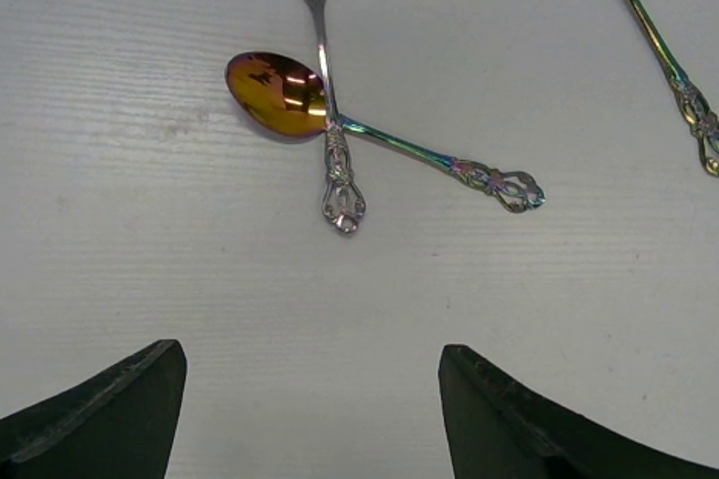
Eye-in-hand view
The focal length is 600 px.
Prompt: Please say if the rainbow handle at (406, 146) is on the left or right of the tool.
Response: The rainbow handle at (406, 146)? right.

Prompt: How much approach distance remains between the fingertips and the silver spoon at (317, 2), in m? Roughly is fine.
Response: 0.20 meters along the approach axis.

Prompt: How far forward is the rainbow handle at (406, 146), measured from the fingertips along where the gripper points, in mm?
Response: Close to 152 millimeters.

